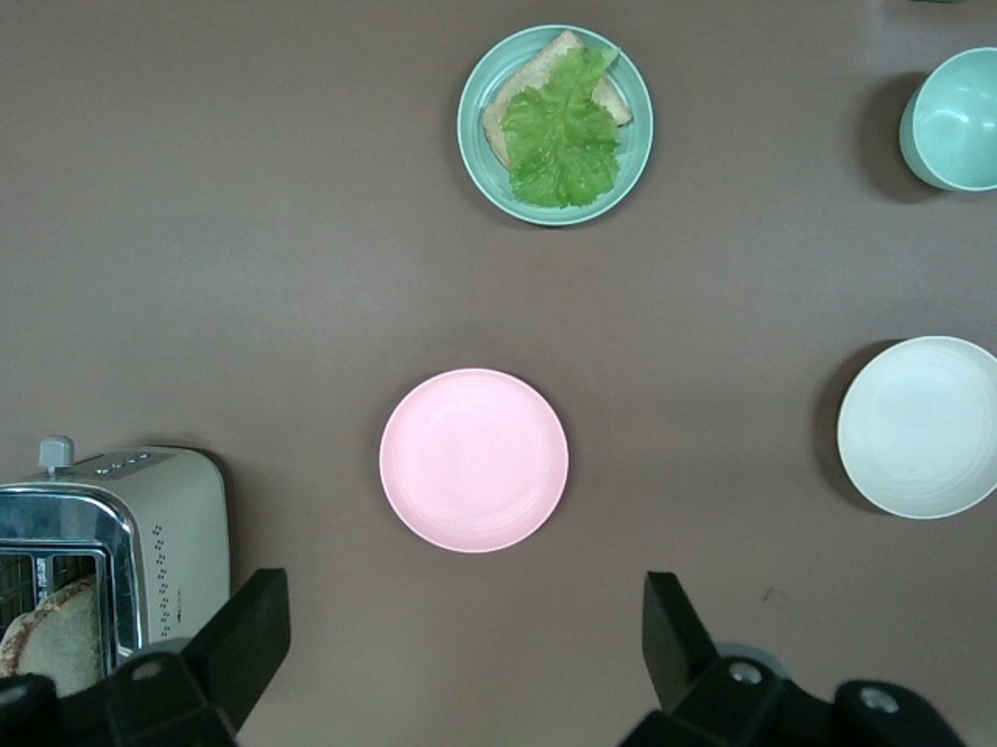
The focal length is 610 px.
How far would the fingers have to move in a straight line to touch the toaster located at [133, 520]?
0.446 meters
